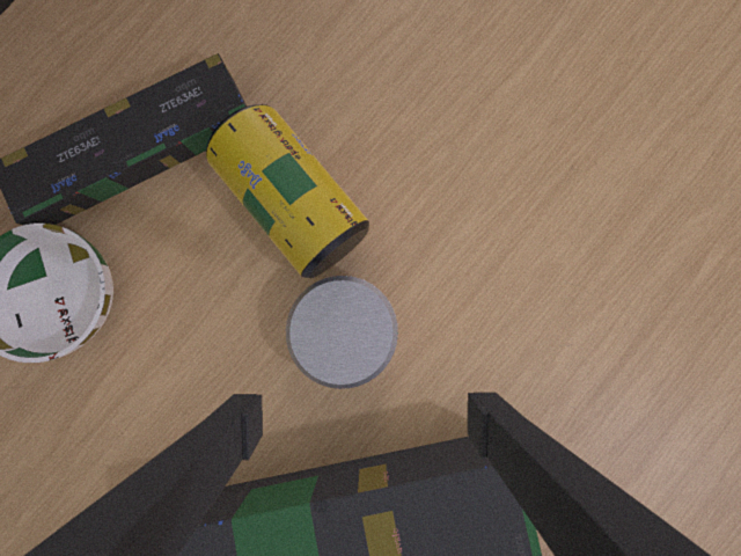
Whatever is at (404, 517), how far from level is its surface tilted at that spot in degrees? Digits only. 0
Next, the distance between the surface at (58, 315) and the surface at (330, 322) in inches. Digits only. 9
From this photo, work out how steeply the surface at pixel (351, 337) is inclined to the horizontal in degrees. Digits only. 0
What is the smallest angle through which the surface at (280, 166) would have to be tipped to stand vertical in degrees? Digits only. 78
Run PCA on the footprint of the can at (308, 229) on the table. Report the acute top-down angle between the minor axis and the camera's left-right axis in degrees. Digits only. 36
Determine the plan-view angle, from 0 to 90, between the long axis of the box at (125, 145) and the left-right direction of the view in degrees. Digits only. 27
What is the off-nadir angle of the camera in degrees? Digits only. 4
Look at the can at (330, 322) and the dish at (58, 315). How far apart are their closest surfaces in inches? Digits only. 6
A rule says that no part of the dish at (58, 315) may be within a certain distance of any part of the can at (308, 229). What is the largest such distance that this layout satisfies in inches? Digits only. 4
